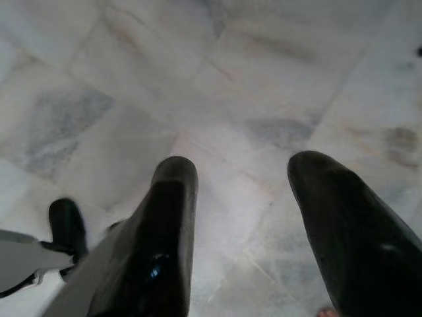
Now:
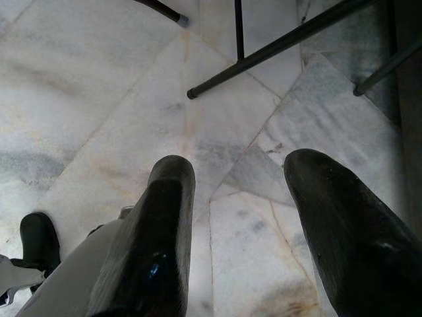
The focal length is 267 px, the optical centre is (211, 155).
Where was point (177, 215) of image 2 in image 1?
on the gripper
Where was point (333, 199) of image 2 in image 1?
on the gripper
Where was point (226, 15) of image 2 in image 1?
out of view
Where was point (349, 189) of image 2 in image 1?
on the gripper
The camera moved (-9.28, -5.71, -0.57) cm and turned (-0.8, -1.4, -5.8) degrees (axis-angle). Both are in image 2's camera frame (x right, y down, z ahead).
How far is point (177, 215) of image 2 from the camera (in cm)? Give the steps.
In image 1: it moves with the camera, so can't triangulate
Depth ≈ 6.5 cm
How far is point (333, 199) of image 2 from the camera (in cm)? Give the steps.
In image 1: it moves with the camera, so can't triangulate
Depth ≈ 6.8 cm
